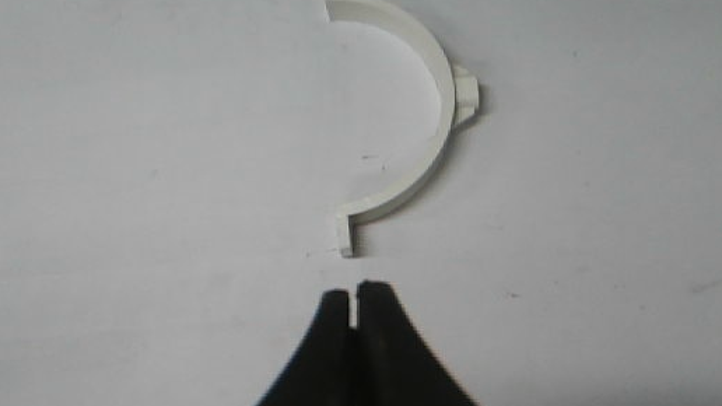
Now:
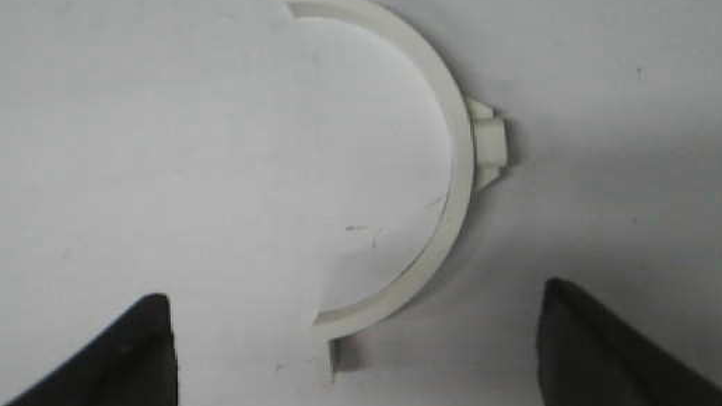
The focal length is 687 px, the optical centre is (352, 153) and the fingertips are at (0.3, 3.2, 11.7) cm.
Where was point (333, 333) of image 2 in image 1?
[350, 210]
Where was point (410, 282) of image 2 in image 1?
[407, 179]
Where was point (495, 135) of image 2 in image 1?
[470, 83]
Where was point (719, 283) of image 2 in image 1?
[645, 195]
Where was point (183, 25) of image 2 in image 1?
[252, 27]
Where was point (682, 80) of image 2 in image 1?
[607, 61]
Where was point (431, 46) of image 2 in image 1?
[426, 27]
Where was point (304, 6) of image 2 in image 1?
[338, 5]
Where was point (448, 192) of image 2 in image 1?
[437, 131]
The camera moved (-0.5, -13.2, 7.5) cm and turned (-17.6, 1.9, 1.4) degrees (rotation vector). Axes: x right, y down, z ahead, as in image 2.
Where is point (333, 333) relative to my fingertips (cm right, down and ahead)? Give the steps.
Match in image 1: (350, 210)
Lens distortion: small
Corrected for the turn = (350, 210) rotated by (17.6, -1.9, -1.4) degrees = (326, -4)
Shift in y = -4 - 333 = -337 px
Pixels from centre = -4 - 153 = -157 px
Depth = (focal length * move down - pixels from centre * move ahead) / shift = (687 * (-13.2) - (-157) * 7.5) / (-337) = (-9068.4 - (-1177.5)) / (-337) = -7890.9 / (-337) = 23.4 cm
Right of the camera = (x - centre x) * depth / focal length = (333 - 352) * 23.4 / 687 = -0.6 cm
Down from the camera = (y - centre y) * depth / focal length = (333 - 153) * 23.4 / 687 = 6.1 cm
From the fingertips = (right, down, depth) - fingertips = (-0.6, 6.1, 23.4) - (0.3, 3.2, 11.7) = (-0.9, 2.9, 11.7) cm
Between the fingers? no
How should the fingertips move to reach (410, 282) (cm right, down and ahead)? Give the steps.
Match in image 1: (407, 179)
Lens distortion: small
Corrected for the turn = (407, 179) rotated by (17.6, -1.9, -1.4) degrees = (384, -38)
Shift in y = -38 - 282 = -320 px
Pixels from centre = -38 - 153 = -191 px
Depth = (focal length * move down - pixels from centre * move ahead) / shift = (687 * (-13.2) - (-191) * 7.5) / (-320) = (-9068.4 - (-1432.5)) / (-320) = -7635.9 / (-320) = 23.9 cm
Right of the camera = (x - centre x) * depth / focal length = (410 - 352) * 23.9 / 687 = 2.0 cm
Down from the camera = (y - centre y) * depth / focal length = (282 - 153) * 23.9 / 687 = 4.5 cm
From the fingertips = (right, down, depth) - fingertips = (2.0, 4.5, 23.9) - (0.3, 3.2, 11.7) = (1.7, 1.3, 12.2) cm
Between the fingers? no
